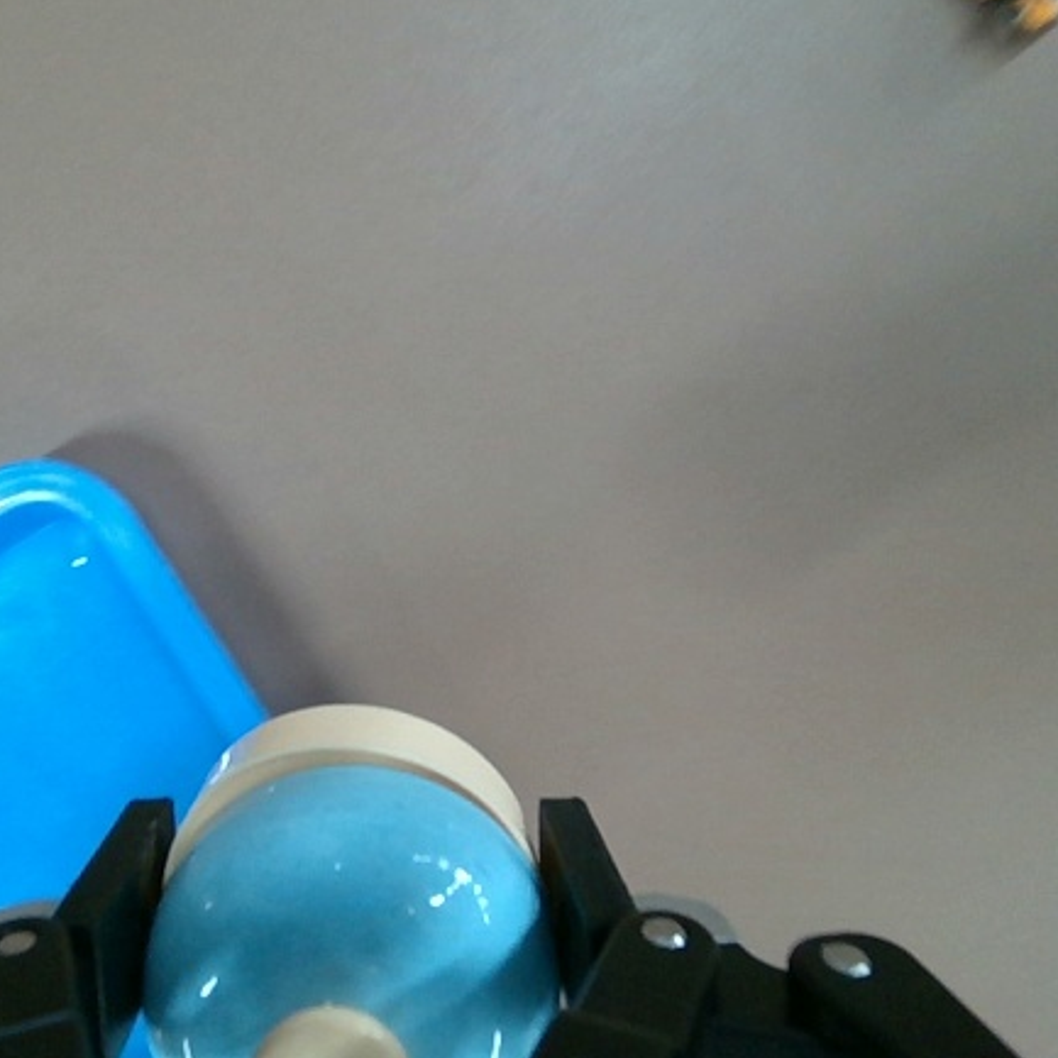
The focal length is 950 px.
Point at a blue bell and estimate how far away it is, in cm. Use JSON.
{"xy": [350, 941], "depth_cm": 11.8}
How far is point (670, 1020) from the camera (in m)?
0.10
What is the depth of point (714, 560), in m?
0.33
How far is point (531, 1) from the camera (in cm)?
30.5
